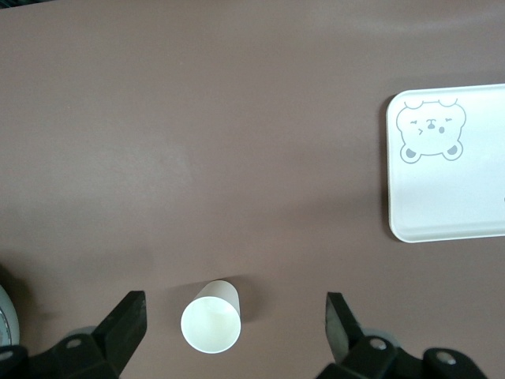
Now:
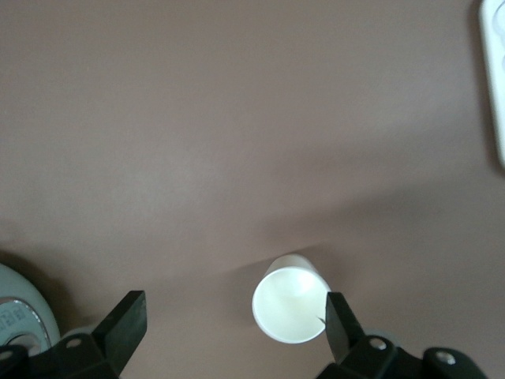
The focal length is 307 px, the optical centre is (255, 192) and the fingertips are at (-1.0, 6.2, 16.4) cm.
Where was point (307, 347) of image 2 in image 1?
[218, 358]
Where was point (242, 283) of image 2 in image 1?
[177, 299]
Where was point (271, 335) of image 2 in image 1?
[191, 345]
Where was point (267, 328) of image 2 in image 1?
[188, 339]
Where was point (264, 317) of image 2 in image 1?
[188, 330]
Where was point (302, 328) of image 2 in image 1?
[218, 342]
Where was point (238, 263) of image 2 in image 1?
[177, 282]
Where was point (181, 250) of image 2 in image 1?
[132, 266]
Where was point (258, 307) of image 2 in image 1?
[186, 321]
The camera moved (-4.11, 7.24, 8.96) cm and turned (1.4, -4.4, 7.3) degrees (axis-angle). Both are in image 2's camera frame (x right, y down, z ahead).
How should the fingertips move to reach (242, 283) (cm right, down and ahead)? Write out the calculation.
In image 1: (177, 299)
Lens distortion: small
With the camera's turn undone = (177, 299) rotated by (-1.4, 4.4, -7.3) degrees = (216, 313)
Shift in y = 313 − 283 = 30 px
Pixels from centre = 313 − 192 = 121 px
Depth = (focal length × move down − pixels from centre × move ahead) ÷ shift = (307 × 7.24 − 121 × 8.96) ÷ 30 = (2222.68 − 1084.16) ÷ 30 = 1138.52 ÷ 30 = 38.0 cm
Right of the camera = (x − centre x) × depth ÷ focal length = (242 − 255) × 38.0 ÷ 307 = -1.6 cm
Down from the camera = (y − centre y) × depth ÷ focal length = (283 − 192) × 38.0 ÷ 307 = 11.3 cm
Offset = (right, down, depth) − fingertips = (-1.6, 11.3, 38.0) − (-1.0, 6.2, 16.4) = (-0.6, 5.1, 21.6) cm
Would closing now pinch that exact spot? no
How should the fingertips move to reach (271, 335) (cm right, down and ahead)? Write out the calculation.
In image 1: (191, 345)
Lens distortion: small
With the camera's turn undone = (191, 345) rotated by (-1.4, 4.4, -7.3) degrees = (235, 358)
Shift in x = 235 − 271 = -36 px
Pixels from centre = 235 − 255 = -20 px
Depth = (focal length × move right − pixels from centre × move ahead) ÷ shift = (307 × (-4.11) − (-20) × 8.96) ÷ (-36) = (-1261.77 − (-179.2)) ÷ (-36) = -1082.57 ÷ (-36) = 30.1 cm
Right of the camera = (x − centre x) × depth ÷ focal length = (271 − 255) × 30.1 ÷ 307 = 1.6 cm
Down from the camera = (y − centre y) × depth ÷ focal length = (335 − 192) × 30.1 ÷ 307 = 14.0 cm
Offset = (right, down, depth) − fingertips = (1.6, 14.0, 30.1) − (-1.0, 6.2, 16.4) = (2.6, 7.8, 13.7) cm
Would closing now pinch that exact spot? no
